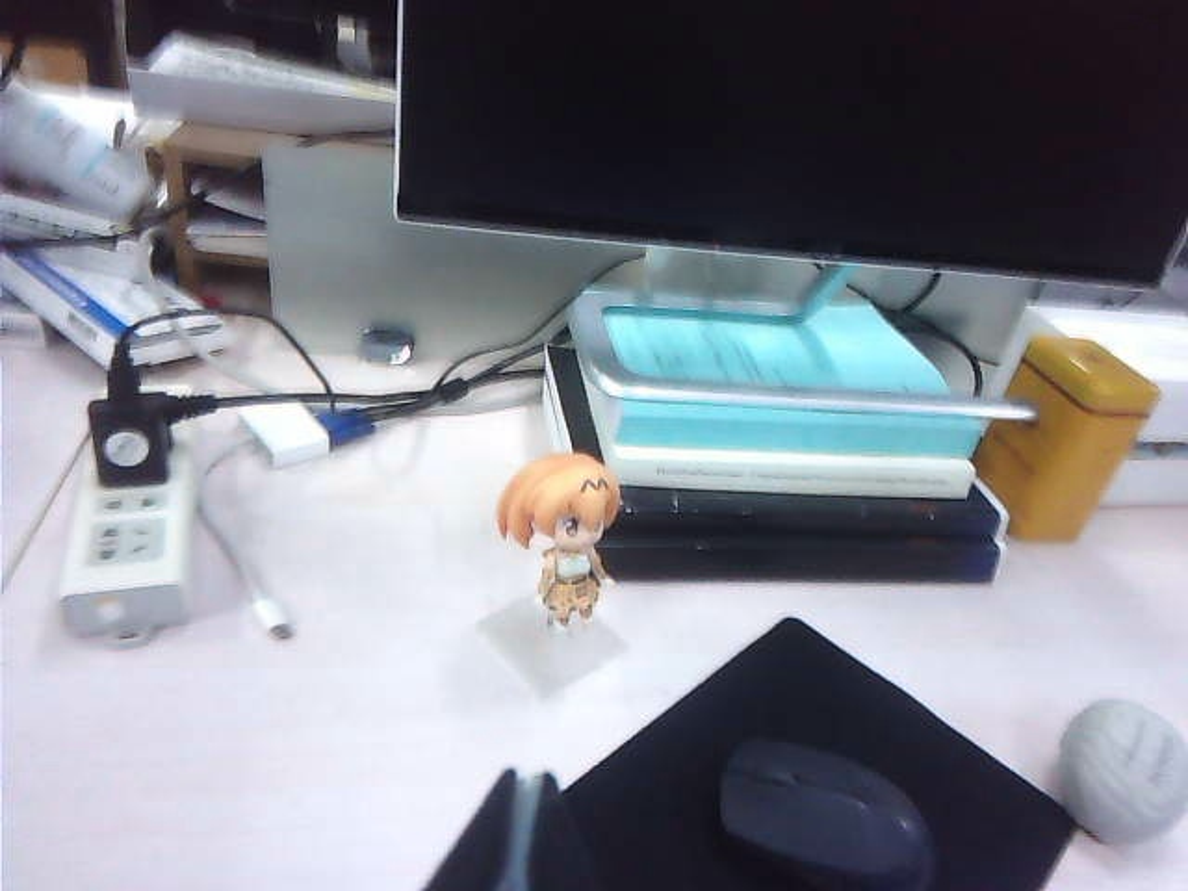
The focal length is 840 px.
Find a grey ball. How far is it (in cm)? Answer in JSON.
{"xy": [1123, 760], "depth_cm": 41.3}
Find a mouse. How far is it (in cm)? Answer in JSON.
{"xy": [810, 812], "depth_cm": 37.4}
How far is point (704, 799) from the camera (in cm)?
40.6
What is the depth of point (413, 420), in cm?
64.0
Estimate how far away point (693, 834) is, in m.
0.390
